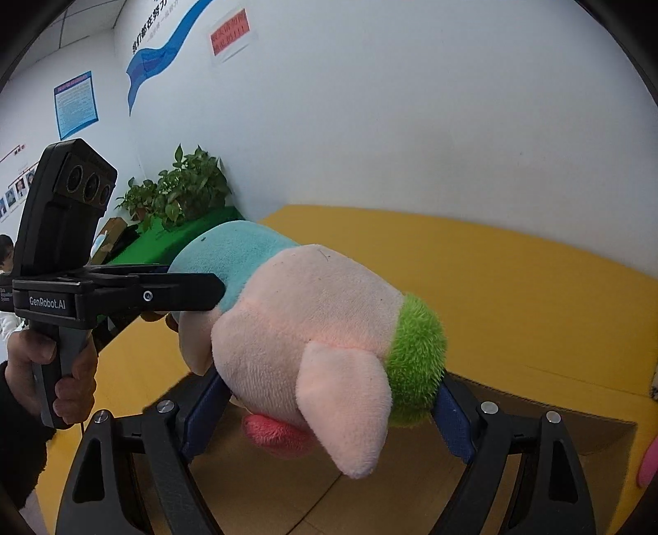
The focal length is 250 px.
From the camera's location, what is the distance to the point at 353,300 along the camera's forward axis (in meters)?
0.097

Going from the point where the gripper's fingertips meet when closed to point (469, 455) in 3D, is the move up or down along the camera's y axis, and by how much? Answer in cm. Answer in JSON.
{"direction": "down", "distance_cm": 1.7}

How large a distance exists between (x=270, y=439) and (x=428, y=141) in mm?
625

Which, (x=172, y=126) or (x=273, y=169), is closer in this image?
(x=273, y=169)

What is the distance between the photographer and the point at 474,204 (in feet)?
1.689

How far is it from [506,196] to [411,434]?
0.540 meters

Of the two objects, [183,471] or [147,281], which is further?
[147,281]

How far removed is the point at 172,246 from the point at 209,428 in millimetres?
1048

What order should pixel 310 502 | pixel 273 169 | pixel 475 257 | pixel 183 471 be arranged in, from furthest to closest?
pixel 273 169 > pixel 475 257 > pixel 310 502 > pixel 183 471

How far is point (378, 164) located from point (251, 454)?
0.672 m

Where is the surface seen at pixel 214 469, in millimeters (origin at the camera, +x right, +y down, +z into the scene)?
(-125, 207, 207)

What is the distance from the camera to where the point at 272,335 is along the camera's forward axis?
0.090 metres

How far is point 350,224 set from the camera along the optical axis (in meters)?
0.642

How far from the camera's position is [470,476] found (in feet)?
0.140

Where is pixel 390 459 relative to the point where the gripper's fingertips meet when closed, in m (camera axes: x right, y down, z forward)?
(0.061, 0.132, 0.067)

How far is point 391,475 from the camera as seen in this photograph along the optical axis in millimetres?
183

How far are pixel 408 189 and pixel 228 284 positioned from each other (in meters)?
0.607

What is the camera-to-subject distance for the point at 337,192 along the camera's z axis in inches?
29.23

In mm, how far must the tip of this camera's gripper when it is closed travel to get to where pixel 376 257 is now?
390

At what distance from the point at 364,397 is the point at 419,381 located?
27mm

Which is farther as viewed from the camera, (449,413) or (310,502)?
(310,502)

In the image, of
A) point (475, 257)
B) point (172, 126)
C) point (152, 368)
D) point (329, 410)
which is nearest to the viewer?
point (329, 410)

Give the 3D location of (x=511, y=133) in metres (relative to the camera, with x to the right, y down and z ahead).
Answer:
(0.395, -0.321, 0.354)

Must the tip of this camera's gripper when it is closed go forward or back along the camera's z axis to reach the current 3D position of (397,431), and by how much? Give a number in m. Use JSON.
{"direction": "forward", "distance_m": 0.089}

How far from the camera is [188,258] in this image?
125 millimetres

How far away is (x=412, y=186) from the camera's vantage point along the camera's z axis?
58.9cm

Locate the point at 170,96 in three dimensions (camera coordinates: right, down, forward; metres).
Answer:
(-0.825, -1.000, 0.875)
